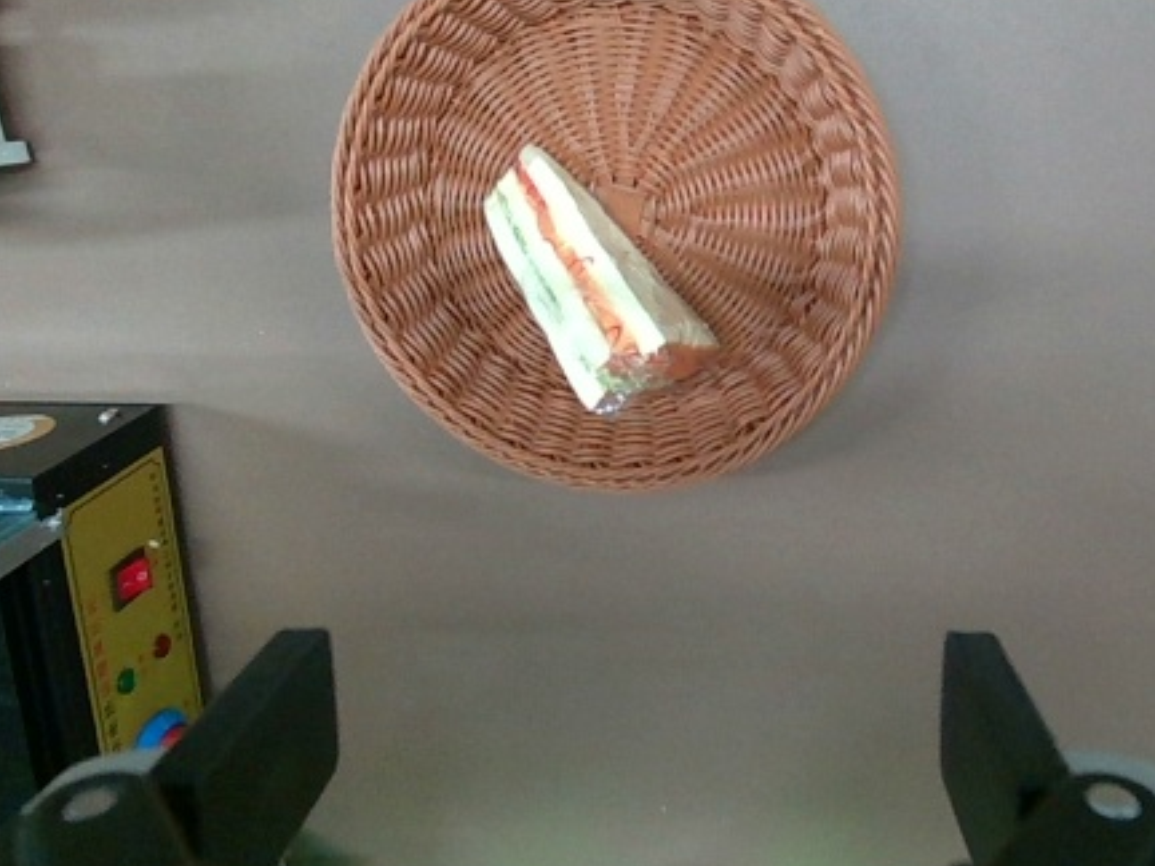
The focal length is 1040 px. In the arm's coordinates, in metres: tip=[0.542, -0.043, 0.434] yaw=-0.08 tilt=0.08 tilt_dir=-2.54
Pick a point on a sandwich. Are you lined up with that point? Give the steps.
Sandwich: pixel (624, 335)
Where the gripper would land: (744, 247)
Error right in the picture ≈ -0.052 m
Error up in the picture ≈ -0.025 m
Picture right, in the arm's axes = (cos(yaw), sin(yaw)) = (cos(-0.08), sin(-0.08)) = (0.997, -0.080)
Picture up, in the arm's axes = (-sin(yaw), cos(yaw)) = (0.080, 0.997)
Move = error right × picture right + error up × picture up = -0.052 × (0.997, -0.080) + (-0.025) × (0.080, 0.997) = (-0.054, -0.021) m
New position = tip + move = (0.542, -0.043) + (-0.054, -0.021) = (0.488, -0.064) m
Distance to move = √((-0.054)² + (-0.021)²) = 0.058 m
Lined up (within 0.02 m)? 0.058 ≥ 0.02, so no
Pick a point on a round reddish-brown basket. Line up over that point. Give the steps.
Round reddish-brown basket: pixel (637, 49)
Where the gripper would land: (744, 247)
Error right in the picture ≈ -0.056 m
Error up in the picture ≈ 0.107 m
Picture right, in the arm's axes = (cos(yaw), sin(yaw)) = (cos(-0.08), sin(-0.08)) = (0.997, -0.080)
Picture up, in the arm's axes = (-sin(yaw), cos(yaw)) = (0.080, 0.997)
Move = error right × picture right + error up × picture up = -0.056 × (0.997, -0.080) + 0.107 × (0.080, 0.997) = (-0.047, 0.111) m
New position = tip + move = (0.542, -0.043) + (-0.047, 0.111) = (0.495, 0.068) m
Distance to move = √((-0.047)² + 0.111²) = 0.121 m
Lined up before the move (within 0.02 m)? 0.121 ≥ 0.02, so no
